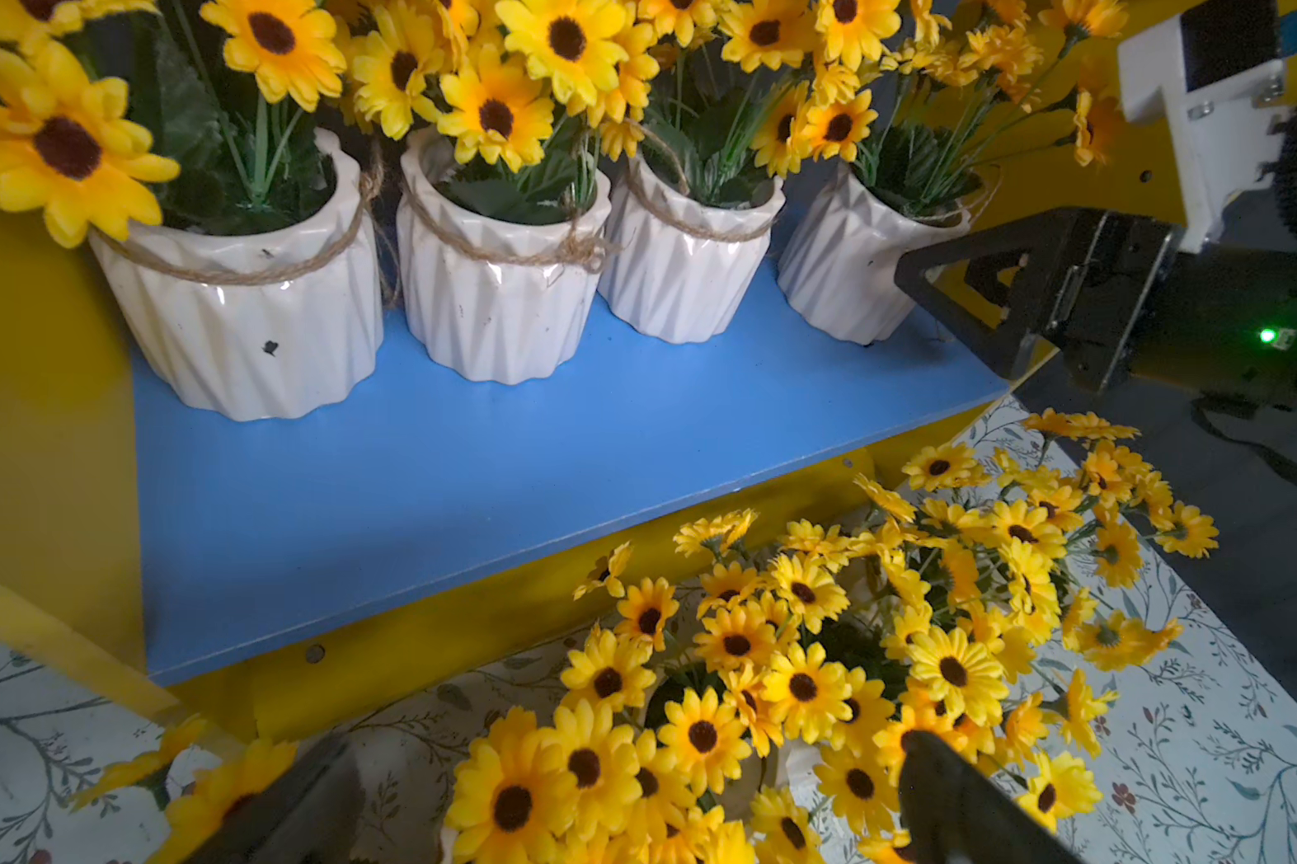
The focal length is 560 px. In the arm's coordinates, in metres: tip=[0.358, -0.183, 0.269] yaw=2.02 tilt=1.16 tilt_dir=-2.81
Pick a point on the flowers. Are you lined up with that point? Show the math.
Flowers: pixel (564, 31)
Spot straight below the gripper: (550, 822)
Offset right in the image ≈ -0.031 m (measured in the arm's xy plane; from this camera angle, the point appears right of the landing spot)
Offset up in the image ≈ 0.174 m
Image right, in the arm's axes = (cos(yaw), sin(yaw)) = (cos(2.02), sin(2.02)) = (-0.434, 0.901)
Image up, in the arm's axes = (-sin(yaw), cos(yaw)) = (-0.901, -0.434)
Move = offset right · image right + offset up · image up = -0.031 · (-0.434, 0.901) + 0.174 · (-0.901, -0.434) = (-0.143, -0.103) m
Goal = tip + move = (0.358, -0.183) + (-0.143, -0.103) = (0.215, -0.286) m
Length of the move = √((-0.143)² + (-0.103)²) = 0.176 m
Lined up (within 0.02 m)? 0.176 ≥ 0.02, so no
